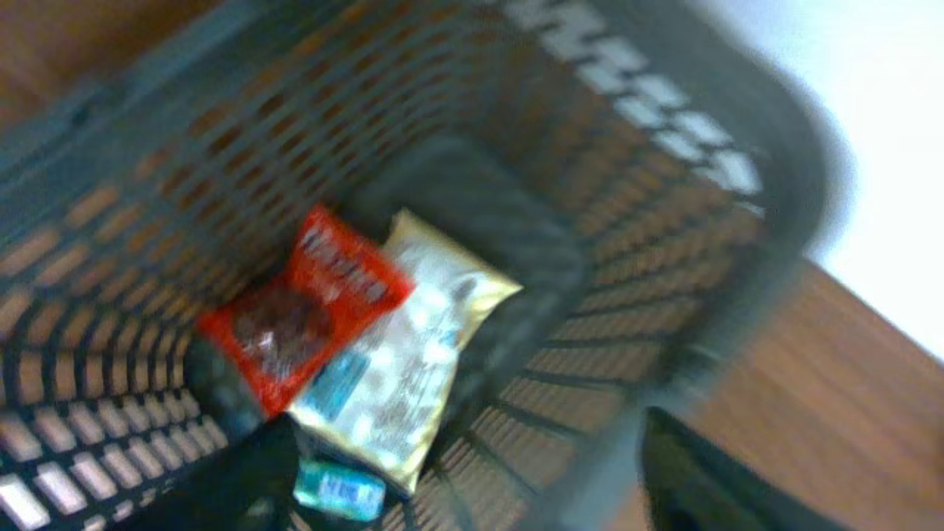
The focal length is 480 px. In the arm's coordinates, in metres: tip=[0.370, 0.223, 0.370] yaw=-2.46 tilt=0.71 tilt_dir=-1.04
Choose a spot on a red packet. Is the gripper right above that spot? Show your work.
Red packet: pixel (303, 311)
Spot straight below the gripper: (422, 398)
Error right in the image ≈ -0.105 m
Error up in the image ≈ 0.071 m
Image right, in the arm's axes = (cos(yaw), sin(yaw)) = (cos(-2.46), sin(-2.46)) = (-0.777, -0.630)
Image up, in the arm's axes = (-sin(yaw), cos(yaw)) = (0.630, -0.777)
Move = error right · image right + error up · image up = -0.105 · (-0.777, -0.630) + 0.071 · (0.630, -0.777) = (0.126, 0.011) m
New position = tip + move = (0.370, 0.223) + (0.126, 0.011) = (0.496, 0.234) m
Distance to move = √(0.126² + 0.011²) = 0.126 m
Lined up (within 0.02 m)? 0.126 ≥ 0.02, so no
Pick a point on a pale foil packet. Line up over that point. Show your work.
Pale foil packet: pixel (406, 354)
Spot straight below the gripper: (422, 398)
Error right in the image ≈ -0.014 m
Error up in the image ≈ 0.036 m
Image right, in the arm's axes = (cos(yaw), sin(yaw)) = (cos(-2.46), sin(-2.46)) = (-0.777, -0.630)
Image up, in the arm's axes = (-sin(yaw), cos(yaw)) = (0.630, -0.777)
Move = error right · image right + error up · image up = -0.014 · (-0.777, -0.630) + 0.036 · (0.630, -0.777) = (0.034, -0.019) m
New position = tip + move = (0.370, 0.223) + (0.034, -0.019) = (0.404, 0.204) m
Distance to move = √(0.034² + (-0.019)²) = 0.039 m
Lined up before the move (within 0.02 m)? 0.039 ≥ 0.02, so no
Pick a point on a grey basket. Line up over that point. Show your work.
Grey basket: pixel (649, 297)
Spot straight below the gripper: (422, 398)
Error right in the image ≈ 0.160 m
Error up in the image ≈ 0.074 m
Image right, in the arm's axes = (cos(yaw), sin(yaw)) = (cos(-2.46), sin(-2.46)) = (-0.777, -0.630)
Image up, in the arm's axes = (-sin(yaw), cos(yaw)) = (0.630, -0.777)
Move = error right · image right + error up · image up = 0.160 · (-0.777, -0.630) + 0.074 · (0.630, -0.777) = (-0.078, -0.158) m
New position = tip + move = (0.370, 0.223) + (-0.078, -0.158) = (0.292, 0.065) m
Distance to move = √((-0.078)² + (-0.158)²) = 0.176 m
Lined up before the move (within 0.02 m)? 0.176 ≥ 0.02, so no
